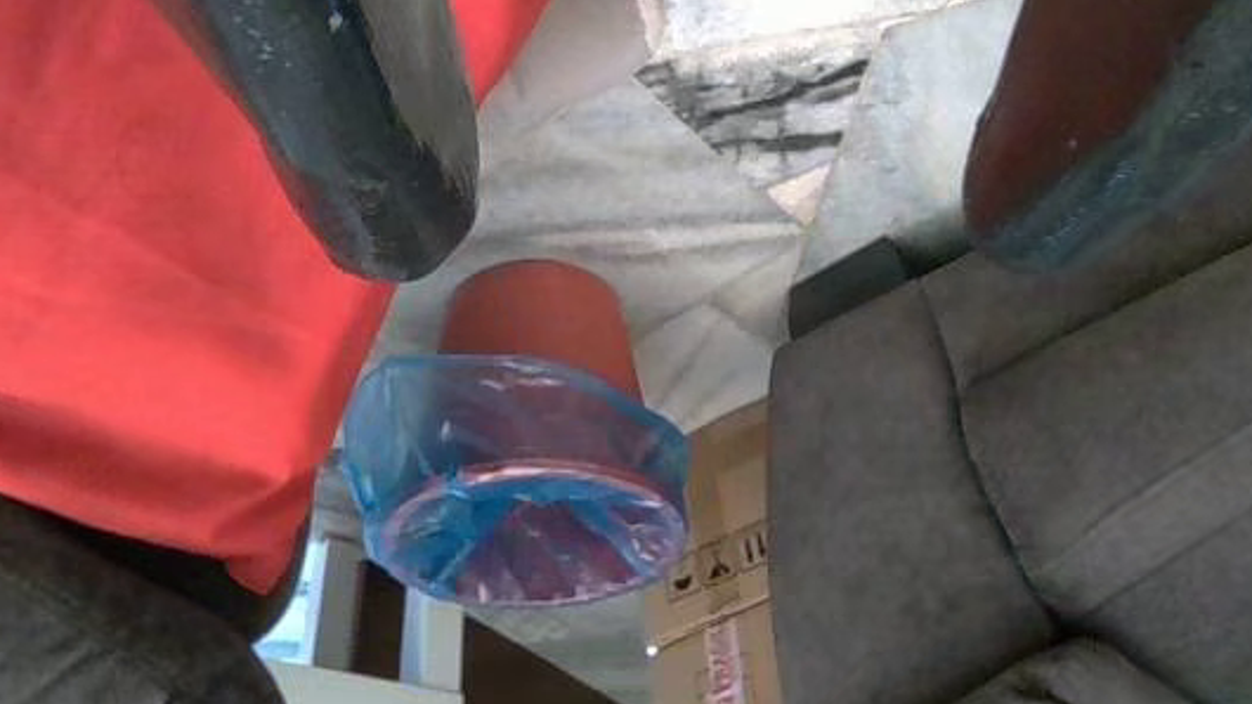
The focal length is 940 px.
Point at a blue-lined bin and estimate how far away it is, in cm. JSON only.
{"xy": [513, 473], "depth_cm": 75.1}
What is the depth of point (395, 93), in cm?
6.4
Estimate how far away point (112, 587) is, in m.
0.369
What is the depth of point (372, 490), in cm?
82.2
